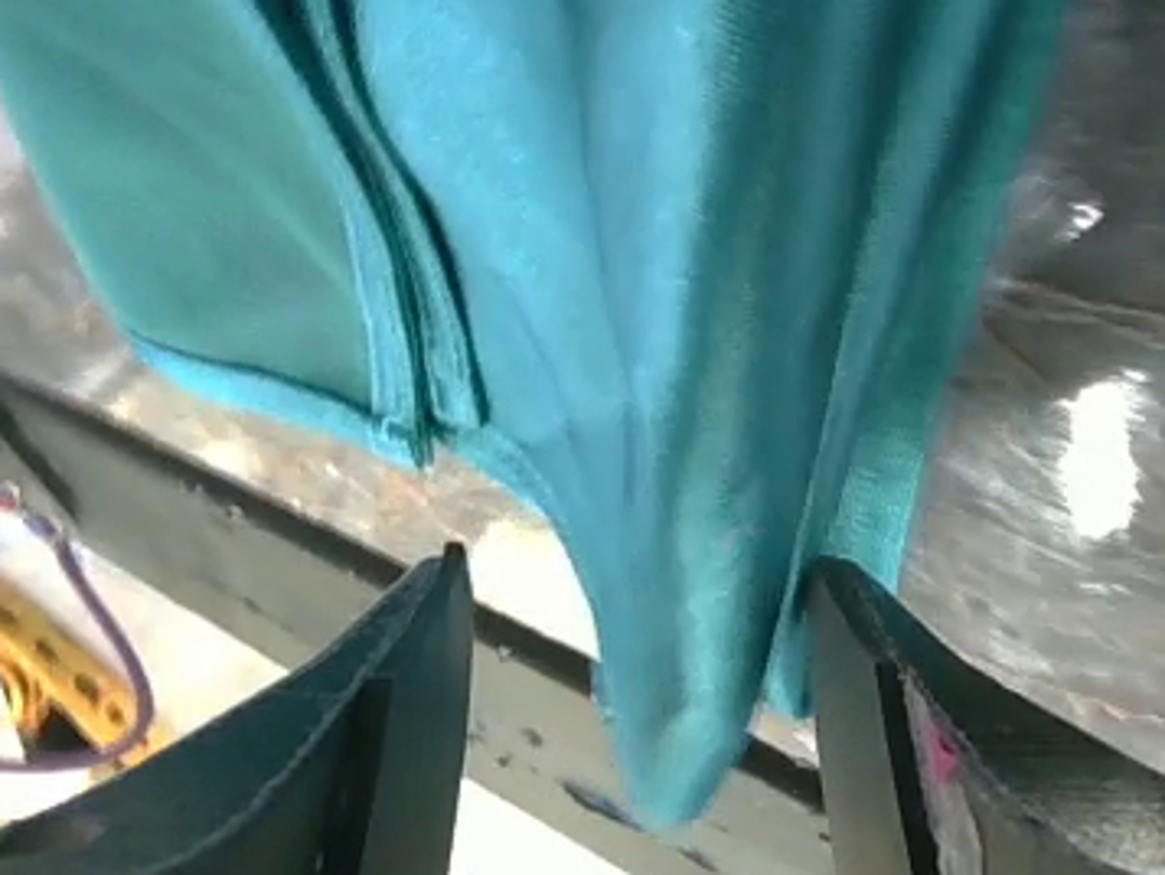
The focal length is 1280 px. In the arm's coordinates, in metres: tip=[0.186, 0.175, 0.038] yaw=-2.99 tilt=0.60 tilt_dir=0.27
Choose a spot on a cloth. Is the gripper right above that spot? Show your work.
Cloth: at (513, 27)
Going straight down, the gripper lands at: (671, 542)
Gap right in the image ≈ -0.034 m
Gap up in the image ≈ 0.046 m
Image right, in the arm's axes = (cos(yaw), sin(yaw)) = (cos(-2.99), sin(-2.99)) = (-0.989, -0.151)
Image up, in the arm's axes = (-sin(yaw), cos(yaw)) = (0.151, -0.989)
Move = gap right · image right + gap up · image up = -0.034 · (-0.989, -0.151) + 0.046 · (0.151, -0.989) = (0.041, -0.040) m
Target = tip + move = (0.186, 0.175) + (0.041, -0.040) = (0.227, 0.135) m
Length of the move = √(0.041² + (-0.040)²) = 0.057 m
Lined up (within 0.02 m)? 0.057 ≥ 0.02, so no
